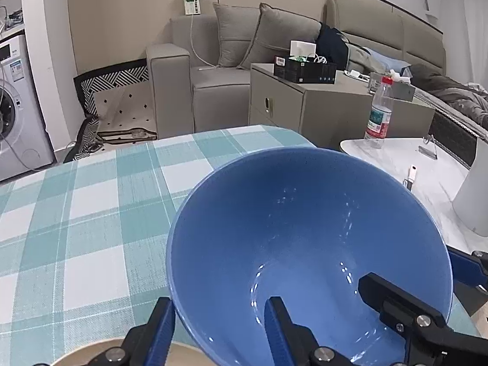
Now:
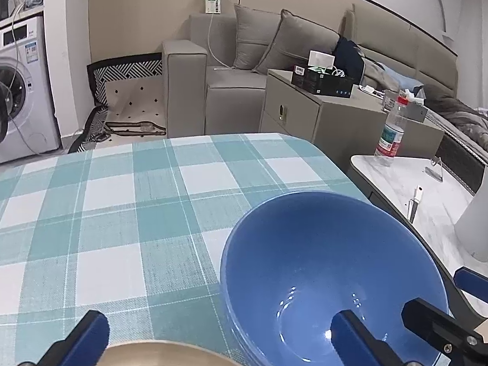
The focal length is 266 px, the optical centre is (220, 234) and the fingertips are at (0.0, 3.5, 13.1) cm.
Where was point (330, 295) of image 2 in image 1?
[312, 265]
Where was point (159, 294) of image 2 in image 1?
[141, 292]
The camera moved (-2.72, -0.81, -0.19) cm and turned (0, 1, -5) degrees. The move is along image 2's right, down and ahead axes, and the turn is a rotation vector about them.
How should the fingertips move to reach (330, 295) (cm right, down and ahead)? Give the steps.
In image 1: (312, 265)
Lens distortion: too large to triangulate
Depth ≈ 21.7 cm
Right of the camera ≈ 9.8 cm
Down from the camera ≈ 5.4 cm
From the fingertips = (right, down, depth) - fingertips = (9.8, 5.4, 21.7) - (0.0, 3.5, 13.1) = (9.8, 1.9, 8.6) cm
Between the fingers? no
